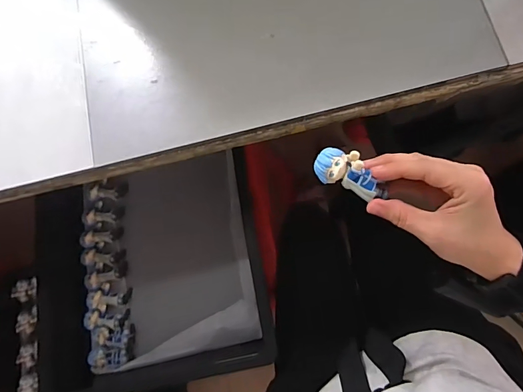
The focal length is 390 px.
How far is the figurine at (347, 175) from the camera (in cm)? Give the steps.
Endpoints: (313, 166), (387, 195)
True size ≈ 6.3 cm
Apparent size = √((387 - 313)² + (195 - 166)²) = 79 px
Depth = focal length × true size / apparent size = 390 × 6.3 / 79 = 31.1 cm
